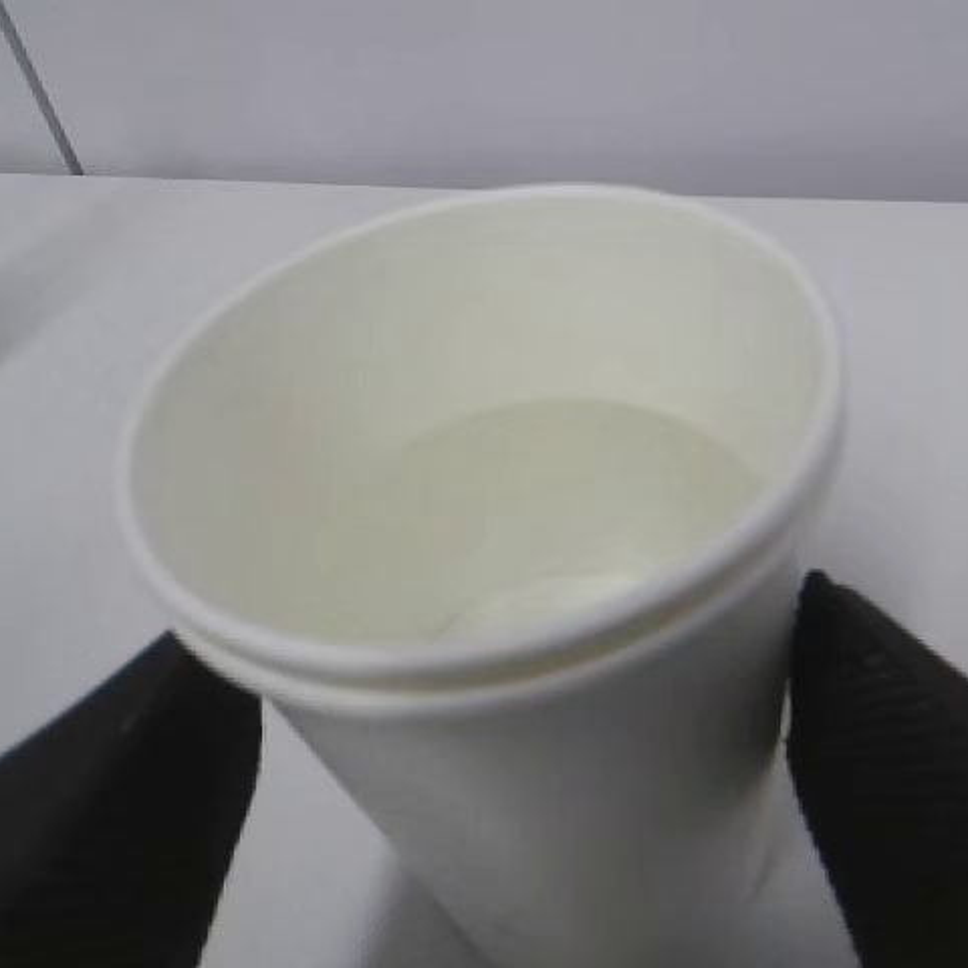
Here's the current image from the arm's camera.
fingers to the cup seen at (493, 585) forward along the tool axis: 4 cm
